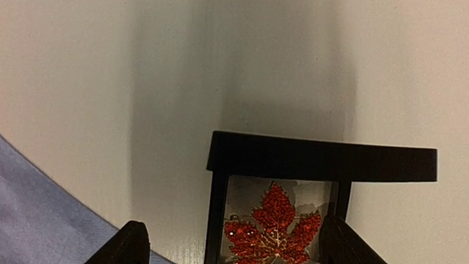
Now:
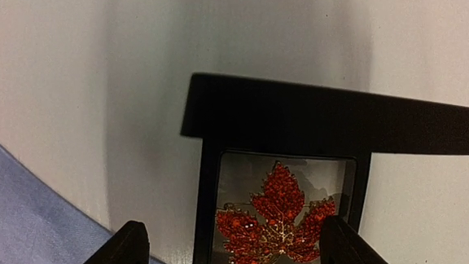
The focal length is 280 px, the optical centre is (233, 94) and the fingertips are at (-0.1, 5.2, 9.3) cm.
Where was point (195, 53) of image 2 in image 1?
[205, 92]
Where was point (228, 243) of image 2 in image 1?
[233, 247]
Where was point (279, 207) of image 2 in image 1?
[275, 218]
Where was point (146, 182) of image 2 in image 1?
[165, 197]
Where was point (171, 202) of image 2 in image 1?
[186, 214]
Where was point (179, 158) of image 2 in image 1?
[193, 179]
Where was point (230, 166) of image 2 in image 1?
[235, 186]
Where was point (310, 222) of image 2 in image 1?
[300, 231]
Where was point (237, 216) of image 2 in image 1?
[240, 225]
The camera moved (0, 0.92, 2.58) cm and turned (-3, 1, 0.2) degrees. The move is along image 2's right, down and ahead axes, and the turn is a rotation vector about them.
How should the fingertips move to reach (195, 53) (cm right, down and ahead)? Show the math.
Match in image 1: (205, 92)
Lens distortion: small
With the camera's turn undone = (205, 92) rotated by (3, -1, -0.2) degrees = (200, 77)
Parallax in y = 77 - 53 = 24 px
Pixels from centre = 77 - 94 = -17 px
Depth = (focal length × move down - pixels from centre × move ahead) / parallax = (280 × 0.92 - (-17) × 2.58) / 24 = (257.6 - (-43.86)) / 24 = 301.46 / 24 = 12.6 cm
Right of the camera = (x - centre x) × depth / focal length = (195 - 233) × 12.6 / 280 = -1.7 cm
Down from the camera = (y - centre y) × depth / focal length = (53 - 94) × 12.6 / 280 = -1.8 cm
Offset = (right, down, depth) - fingertips = (-1.7, -1.8, 12.6) - (-0.1, 5.2, 9.3) = (-1.6, -7.0, 3.3) cm
Would the fingertips close on that exact spot? no
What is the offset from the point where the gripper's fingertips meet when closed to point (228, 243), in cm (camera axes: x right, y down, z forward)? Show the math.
Match in image 1: (233, 247)
Lens distortion: too large to triangulate
Depth ≈ 10.1 cm
Right of the camera ≈ -0.2 cm
Down from the camera ≈ 5.9 cm
Offset = (right, down, depth) - fingertips = (-0.2, 5.9, 10.1) - (-0.1, 5.2, 9.3) = (-0.1, 0.7, 0.8) cm
Would the fingertips close on that exact spot? yes
